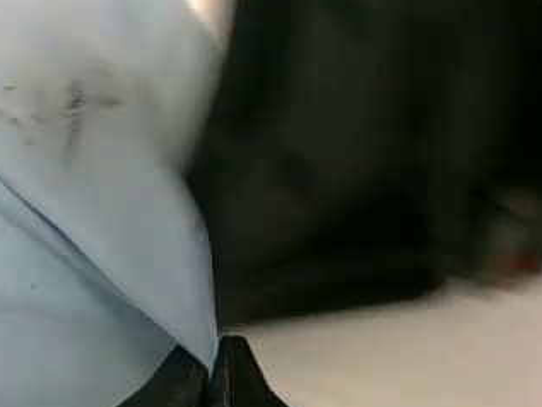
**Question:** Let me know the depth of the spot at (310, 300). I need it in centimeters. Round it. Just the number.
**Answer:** 16

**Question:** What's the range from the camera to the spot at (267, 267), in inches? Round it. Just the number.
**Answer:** 5

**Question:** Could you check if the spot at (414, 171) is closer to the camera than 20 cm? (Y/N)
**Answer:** Y

